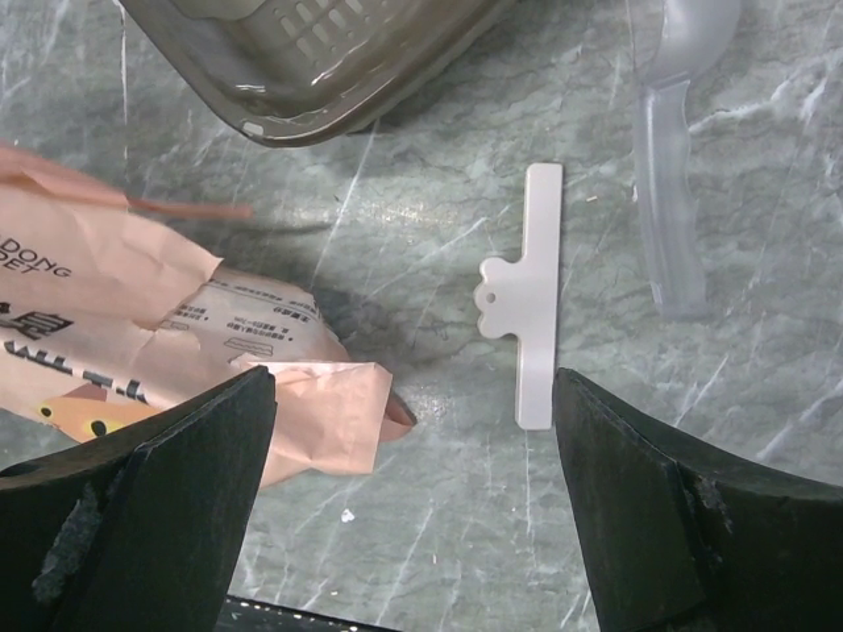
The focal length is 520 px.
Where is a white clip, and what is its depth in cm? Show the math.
Pixel: (516, 296)
Edge pixels: (474, 293), (557, 297)
Size in the image = √((557 - 474)² + (297 - 293)²) = 83 px
Physical size ≈ 4.7 cm
Depth = focal length × physical size / size in the image = 520 × 4.7 / 83 = 29.4 cm
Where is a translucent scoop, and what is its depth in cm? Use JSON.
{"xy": [698, 29], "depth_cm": 26.6}
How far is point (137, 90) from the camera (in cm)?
35.5
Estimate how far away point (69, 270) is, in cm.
23.9
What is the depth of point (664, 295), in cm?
27.9
